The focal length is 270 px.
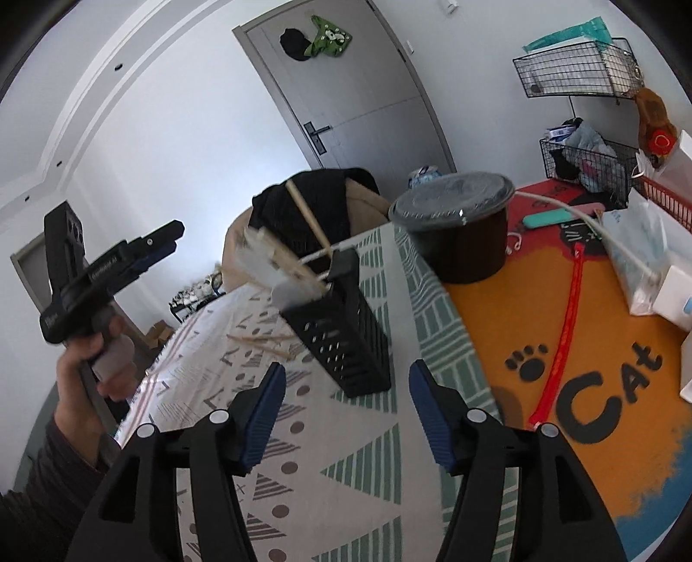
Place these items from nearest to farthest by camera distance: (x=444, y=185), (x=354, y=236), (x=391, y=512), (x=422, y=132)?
(x=391, y=512)
(x=444, y=185)
(x=354, y=236)
(x=422, y=132)

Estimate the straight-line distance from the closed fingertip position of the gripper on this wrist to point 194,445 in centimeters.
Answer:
8.3

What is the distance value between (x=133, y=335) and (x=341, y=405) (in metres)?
3.04

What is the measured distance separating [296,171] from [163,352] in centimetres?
141.2

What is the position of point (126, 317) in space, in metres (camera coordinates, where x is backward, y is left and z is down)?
(-2.203, 2.438, 0.226)

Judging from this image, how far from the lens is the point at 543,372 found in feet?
0.60

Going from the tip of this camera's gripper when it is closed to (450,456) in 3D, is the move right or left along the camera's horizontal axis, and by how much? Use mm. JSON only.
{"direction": "right", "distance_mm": 30}

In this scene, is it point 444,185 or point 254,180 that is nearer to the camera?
point 444,185

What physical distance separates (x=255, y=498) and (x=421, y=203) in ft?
1.23

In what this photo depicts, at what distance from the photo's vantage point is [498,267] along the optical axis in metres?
0.30

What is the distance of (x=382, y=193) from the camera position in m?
1.67

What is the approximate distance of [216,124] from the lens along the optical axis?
136.7 centimetres

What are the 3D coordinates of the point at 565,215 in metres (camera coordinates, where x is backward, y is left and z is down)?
(-0.302, -0.350, -0.129)

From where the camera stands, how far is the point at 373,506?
0.16m

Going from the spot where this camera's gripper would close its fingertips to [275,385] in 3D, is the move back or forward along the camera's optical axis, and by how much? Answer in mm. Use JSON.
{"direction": "back", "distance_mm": 25}

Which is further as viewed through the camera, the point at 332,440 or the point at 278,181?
the point at 278,181

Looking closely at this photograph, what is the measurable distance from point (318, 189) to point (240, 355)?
432 millimetres

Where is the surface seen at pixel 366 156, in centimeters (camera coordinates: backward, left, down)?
(-153.1, -13.0, -89.4)

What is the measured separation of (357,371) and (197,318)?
600 millimetres

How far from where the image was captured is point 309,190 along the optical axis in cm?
62.6

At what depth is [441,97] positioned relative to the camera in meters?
1.09

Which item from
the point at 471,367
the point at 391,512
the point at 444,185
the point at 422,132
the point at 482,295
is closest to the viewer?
the point at 391,512

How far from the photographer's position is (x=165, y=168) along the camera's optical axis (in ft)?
4.95

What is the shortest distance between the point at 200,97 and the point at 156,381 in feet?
5.98

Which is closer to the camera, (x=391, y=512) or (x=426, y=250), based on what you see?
(x=391, y=512)

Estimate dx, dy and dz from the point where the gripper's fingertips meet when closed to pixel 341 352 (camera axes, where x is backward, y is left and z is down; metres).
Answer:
(-0.086, 0.004, 0.009)

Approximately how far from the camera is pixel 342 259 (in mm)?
210
